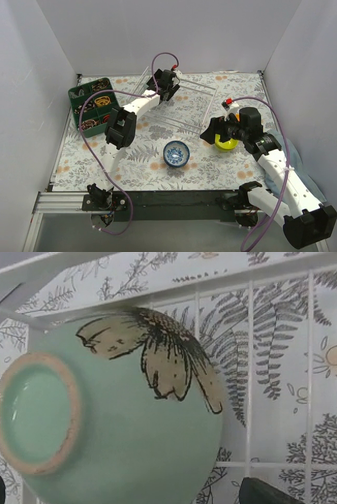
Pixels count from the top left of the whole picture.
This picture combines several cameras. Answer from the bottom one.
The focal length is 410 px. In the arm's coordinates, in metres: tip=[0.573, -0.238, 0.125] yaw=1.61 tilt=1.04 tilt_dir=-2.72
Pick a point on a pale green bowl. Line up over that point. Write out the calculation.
Pale green bowl: pixel (114, 417)
Where the gripper would land: (152, 482)
Error right in the image ≈ -0.008 m
Error up in the image ≈ 0.026 m
Image right, in the arm's axes = (cos(yaw), sin(yaw)) = (cos(1.61), sin(1.61)) = (-0.039, 0.999)
Image up, in the arm's axes = (-sin(yaw), cos(yaw)) = (-0.999, -0.039)
Move = error right × image right + error up × image up = -0.008 × (-0.039, 0.999) + 0.026 × (-0.999, -0.039) = (-0.026, -0.009) m
New position = tip + move = (0.573, -0.238) + (-0.026, -0.009) = (0.547, -0.247) m
Distance to move = √((-0.026)² + (-0.009)²) = 0.028 m
Lined up before the move (within 0.02 m)? 0.028 ≥ 0.02, so no
